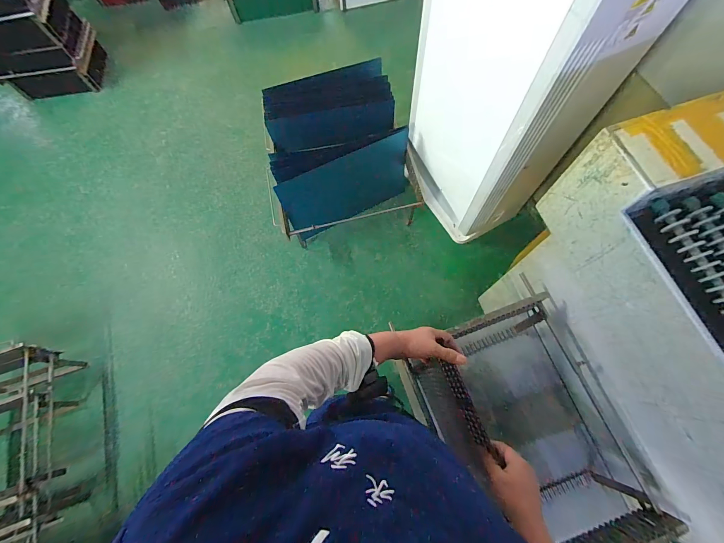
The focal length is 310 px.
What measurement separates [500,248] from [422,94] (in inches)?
31.83

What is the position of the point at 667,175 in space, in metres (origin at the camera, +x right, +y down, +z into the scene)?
(0.516, -0.162, 0.531)

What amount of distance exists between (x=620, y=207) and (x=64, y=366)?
208.4 cm

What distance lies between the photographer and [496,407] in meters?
0.957

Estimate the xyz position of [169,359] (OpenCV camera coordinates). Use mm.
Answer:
(-944, 429, 1535)

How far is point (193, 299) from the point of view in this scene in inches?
65.06

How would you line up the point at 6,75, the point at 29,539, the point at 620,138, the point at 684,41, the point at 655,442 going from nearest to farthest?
the point at 620,138
the point at 655,442
the point at 684,41
the point at 29,539
the point at 6,75

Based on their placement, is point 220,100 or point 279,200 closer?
point 279,200

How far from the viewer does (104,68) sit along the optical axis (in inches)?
80.00

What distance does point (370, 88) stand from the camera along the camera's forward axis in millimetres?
1545

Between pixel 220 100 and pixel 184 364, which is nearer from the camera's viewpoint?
pixel 184 364

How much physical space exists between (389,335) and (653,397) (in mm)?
573

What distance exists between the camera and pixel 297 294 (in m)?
1.602

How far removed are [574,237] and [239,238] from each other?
1527 mm

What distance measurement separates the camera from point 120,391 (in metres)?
1.462

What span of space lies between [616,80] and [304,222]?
1.313 metres

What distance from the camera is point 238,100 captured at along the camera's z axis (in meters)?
1.986

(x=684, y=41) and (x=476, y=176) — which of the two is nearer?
(x=684, y=41)

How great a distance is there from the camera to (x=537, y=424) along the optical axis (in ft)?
3.035

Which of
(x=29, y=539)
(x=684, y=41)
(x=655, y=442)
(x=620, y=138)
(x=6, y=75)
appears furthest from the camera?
(x=6, y=75)

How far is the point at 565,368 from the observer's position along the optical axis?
0.937 metres

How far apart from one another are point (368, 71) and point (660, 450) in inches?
68.24

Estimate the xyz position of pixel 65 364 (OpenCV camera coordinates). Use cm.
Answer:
(-134.1, 41.9, 141.7)
